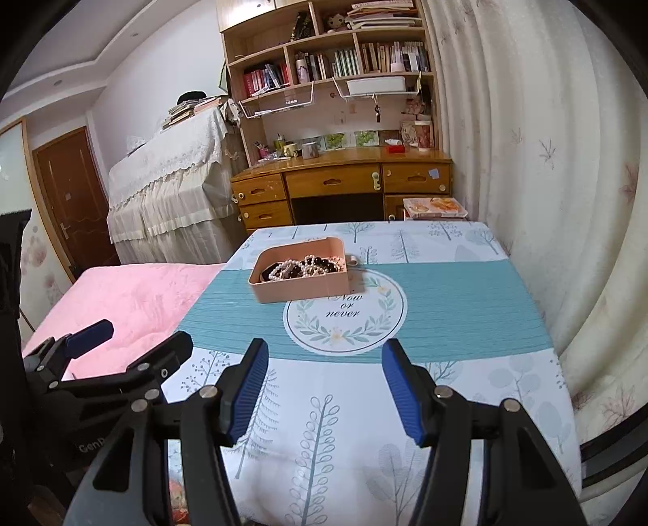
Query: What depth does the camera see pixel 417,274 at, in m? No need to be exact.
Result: 0.43 meters
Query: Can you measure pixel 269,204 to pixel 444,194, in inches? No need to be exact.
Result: 36 inches
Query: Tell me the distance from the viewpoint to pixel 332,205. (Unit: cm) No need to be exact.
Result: 150 centimeters
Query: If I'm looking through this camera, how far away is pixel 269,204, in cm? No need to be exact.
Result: 131 centimeters
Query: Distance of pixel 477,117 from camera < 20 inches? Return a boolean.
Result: false
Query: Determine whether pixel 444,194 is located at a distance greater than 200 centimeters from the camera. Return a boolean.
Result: false
